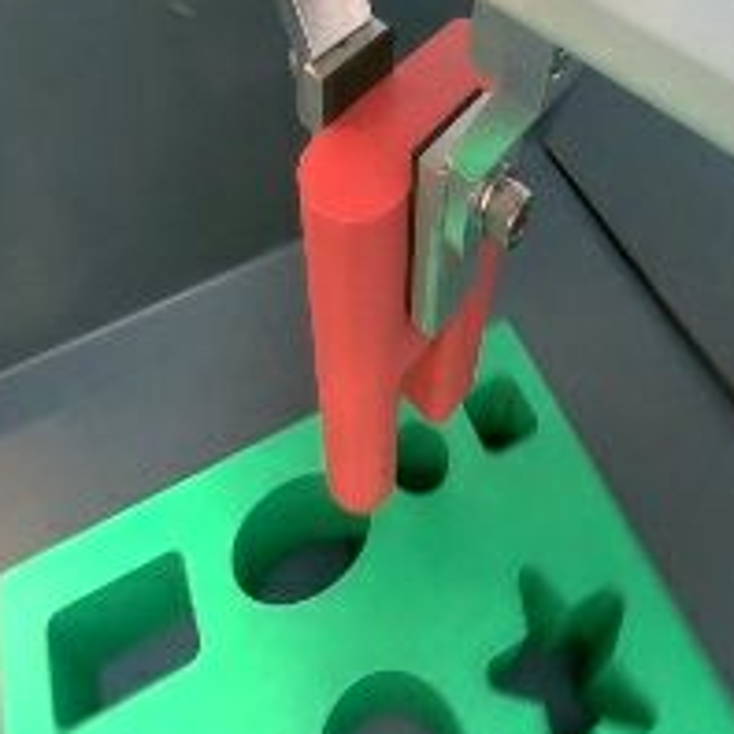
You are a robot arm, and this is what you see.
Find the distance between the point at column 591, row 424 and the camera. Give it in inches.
roughly 11.9 in
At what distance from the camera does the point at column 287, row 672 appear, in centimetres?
roughly 20.2 cm
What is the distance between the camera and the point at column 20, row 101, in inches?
roughly 10.7 in
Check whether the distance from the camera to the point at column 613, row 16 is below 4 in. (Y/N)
Y
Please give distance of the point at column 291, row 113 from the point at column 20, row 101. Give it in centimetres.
roughly 13.4 cm
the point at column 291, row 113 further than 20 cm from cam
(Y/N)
Y
